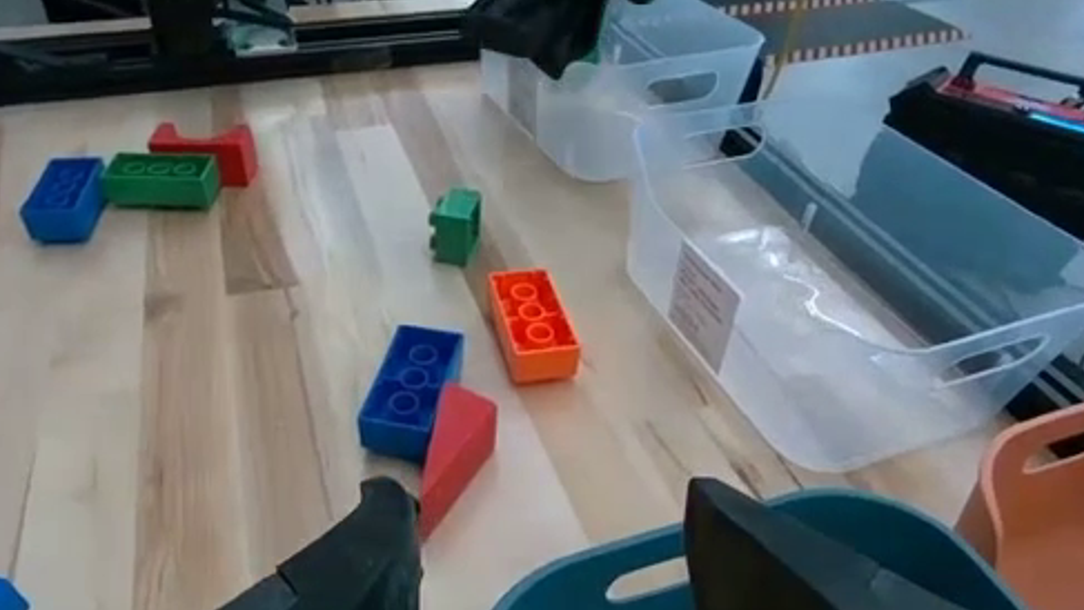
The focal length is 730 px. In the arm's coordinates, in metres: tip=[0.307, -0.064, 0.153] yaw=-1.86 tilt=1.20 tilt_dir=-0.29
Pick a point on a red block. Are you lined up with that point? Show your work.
Red block: pixel (464, 428)
Where the gripper would land if lowered vertically: below the picture
Gap right in the picture ≈ -0.016 m
Gap up in the picture ≈ 0.142 m
Picture right, in the arm's axes = (cos(yaw), sin(yaw)) = (cos(-1.86), sin(-1.86)) = (-0.285, -0.958)
Picture up, in the arm's axes = (-sin(yaw), cos(yaw)) = (0.958, -0.285)
Move = gap right × picture right + gap up × picture up = -0.016 × (-0.285, -0.958) + 0.142 × (0.958, -0.285) = (0.141, -0.025) m
Target = tip + move = (0.307, -0.064) + (0.141, -0.025) = (0.448, -0.089) m
Length of the move = √(0.141² + (-0.025)²) = 0.143 m
Lined up (within 0.02 m)? 0.143 ≥ 0.02, so no
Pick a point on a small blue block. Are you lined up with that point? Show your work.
Small blue block: pixel (419, 366)
Where the gripper would land if lowered vertically: below the picture
Gap right in the picture ≈ -0.037 m
Gap up in the picture ≈ 0.188 m
Picture right, in the arm's axes = (cos(yaw), sin(yaw)) = (cos(-1.86), sin(-1.86)) = (-0.285, -0.958)
Picture up, in the arm's axes = (-sin(yaw), cos(yaw)) = (0.958, -0.285)
Move = gap right × picture right + gap up × picture up = -0.037 × (-0.285, -0.958) + 0.188 × (0.958, -0.285) = (0.191, -0.018) m
Target = tip + move = (0.307, -0.064) + (0.191, -0.018) = (0.498, -0.082) m
Length of the move = √(0.191² + (-0.018)²) = 0.192 m
Lined up (within 0.02 m)? 0.192 ≥ 0.02, so no
